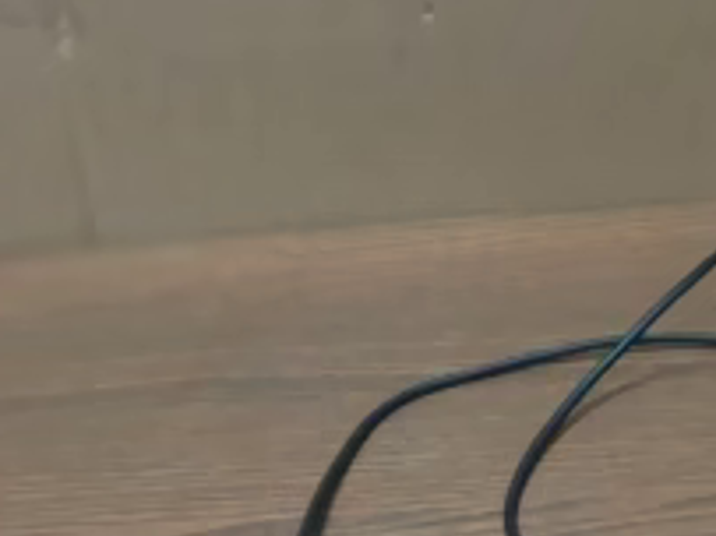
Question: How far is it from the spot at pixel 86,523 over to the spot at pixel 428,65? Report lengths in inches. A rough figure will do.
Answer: Around 12in, point to point.

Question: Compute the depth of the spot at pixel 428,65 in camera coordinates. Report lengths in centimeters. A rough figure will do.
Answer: Somewhere near 61cm.

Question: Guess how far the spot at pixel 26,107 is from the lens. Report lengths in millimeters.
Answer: It's about 637mm away.

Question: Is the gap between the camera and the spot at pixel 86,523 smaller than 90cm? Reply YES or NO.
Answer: YES

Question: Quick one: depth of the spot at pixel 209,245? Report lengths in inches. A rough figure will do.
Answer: About 26in.

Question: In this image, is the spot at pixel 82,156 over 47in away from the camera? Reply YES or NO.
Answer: NO

